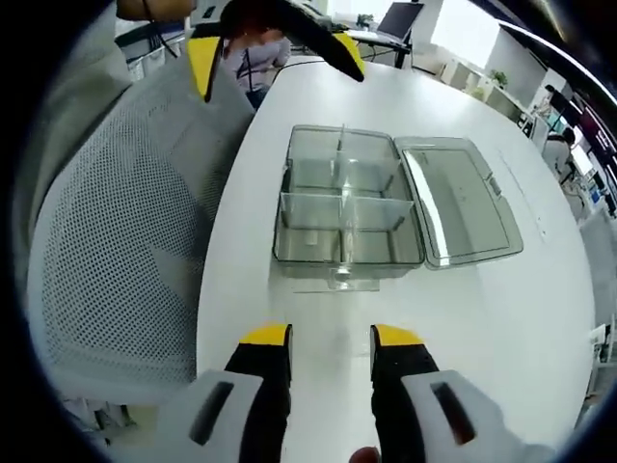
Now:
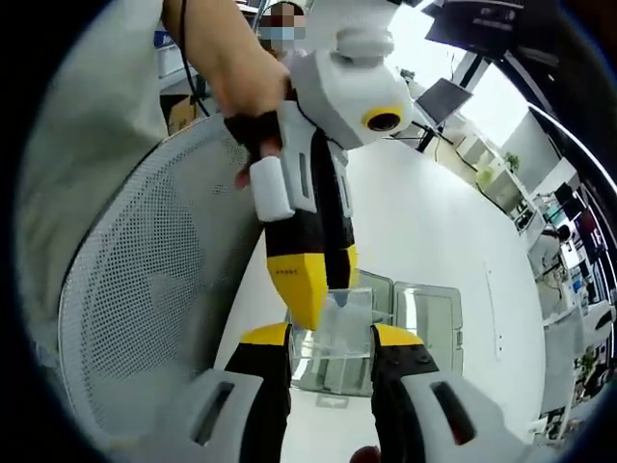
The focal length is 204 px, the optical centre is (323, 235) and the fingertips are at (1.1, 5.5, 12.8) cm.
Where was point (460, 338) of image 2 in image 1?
[495, 187]
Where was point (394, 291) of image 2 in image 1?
[398, 151]
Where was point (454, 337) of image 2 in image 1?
[487, 186]
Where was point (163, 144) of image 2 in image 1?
[132, 86]
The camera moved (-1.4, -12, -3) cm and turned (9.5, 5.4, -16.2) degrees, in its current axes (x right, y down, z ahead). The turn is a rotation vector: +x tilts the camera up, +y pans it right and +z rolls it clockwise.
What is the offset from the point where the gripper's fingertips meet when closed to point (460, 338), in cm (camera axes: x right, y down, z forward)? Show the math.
In image 1: (495, 187)
Lens distortion: too large to triangulate
Depth by eye ≈ 21.6 cm
Right of the camera ≈ 19.7 cm
Down from the camera ≈ 14.8 cm
Offset = (right, down, depth) − fingertips = (19.7, 14.8, 21.6) − (1.1, 5.5, 12.8) = (18.6, 9.3, 8.8) cm
Between the fingers? no
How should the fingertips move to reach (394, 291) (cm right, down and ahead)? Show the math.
In image 1: (398, 151)
Lens distortion: too large to triangulate
Depth by eye ≈ 26.5 cm
Right of the camera ≈ 10.0 cm
Down from the camera ≈ 7.9 cm
Offset = (right, down, depth) − fingertips = (10.0, 7.9, 26.5) − (1.1, 5.5, 12.8) = (8.9, 2.4, 13.7) cm
Between the fingers? no
